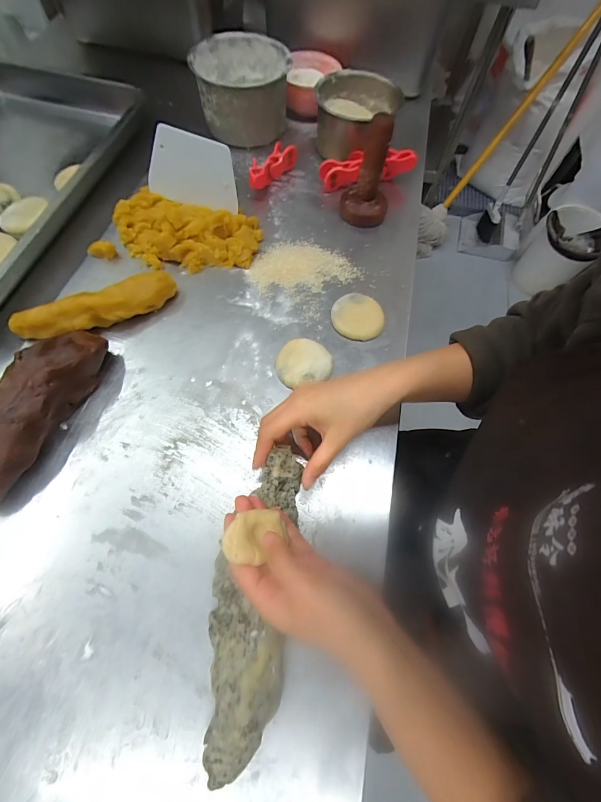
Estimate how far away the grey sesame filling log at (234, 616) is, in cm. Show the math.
Edge pixels: (266, 464), (236, 779)
Physical size ≈ 27.0 cm
Size in the image = √((266 − 236)² + (779 − 464)²) = 316 px
Focal length ≈ 340 px
Depth = focal length × physical size / size in the image = 340 × 27.0 / 316 = 29.1 cm
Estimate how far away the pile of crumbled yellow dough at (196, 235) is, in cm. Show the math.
Edge pixels: (112, 216), (255, 256)
Physical size ≈ 20.2 cm
Size in the image = √((255 − 112)² + (256 − 216)²) = 148 px
Depth = focal length × physical size / size in the image = 340 × 20.2 / 148 = 46.4 cm
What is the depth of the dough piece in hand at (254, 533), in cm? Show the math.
Edge pixels: (222, 537), (286, 537)
Physical size ≈ 5.2 cm
Size in the image = 286 − 222 = 64 px
Depth = focal length × physical size / size in the image = 340 × 5.2 / 64 = 27.6 cm
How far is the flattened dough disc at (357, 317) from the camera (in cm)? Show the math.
Edge pixels: (330, 317), (384, 317)
Physical size ≈ 6.8 cm
Size in the image = 384 − 330 = 54 px
Depth = focal length × physical size / size in the image = 340 × 6.8 / 54 = 42.8 cm
